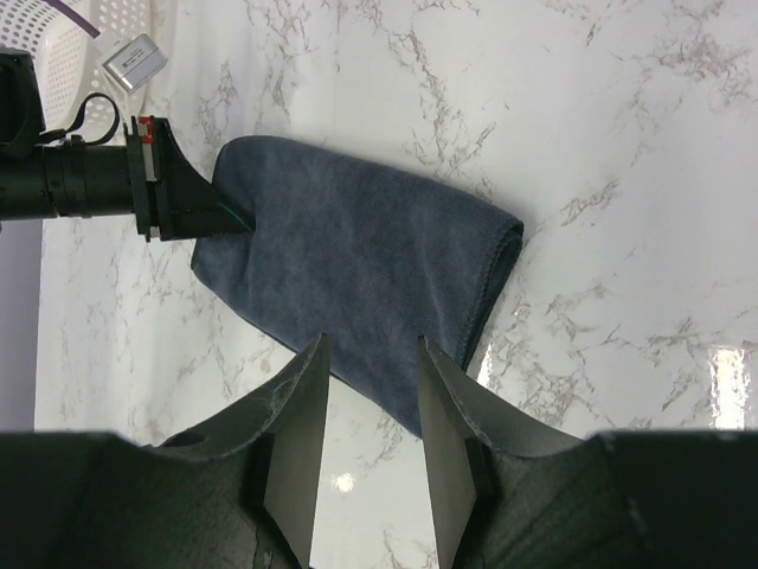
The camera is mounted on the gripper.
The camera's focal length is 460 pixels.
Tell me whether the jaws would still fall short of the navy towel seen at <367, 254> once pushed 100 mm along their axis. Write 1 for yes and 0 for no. 1
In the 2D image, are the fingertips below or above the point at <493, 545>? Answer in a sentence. In the 2D image, the fingertips are above the point at <493, 545>.
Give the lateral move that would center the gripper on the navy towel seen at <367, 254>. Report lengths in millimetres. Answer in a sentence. Relative to the jaws, the side-to-side position of the navy towel seen at <367, 254> is 4 mm left.
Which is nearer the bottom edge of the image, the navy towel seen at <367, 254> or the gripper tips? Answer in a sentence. The gripper tips are closer to the bottom edge than the navy towel seen at <367, 254>.
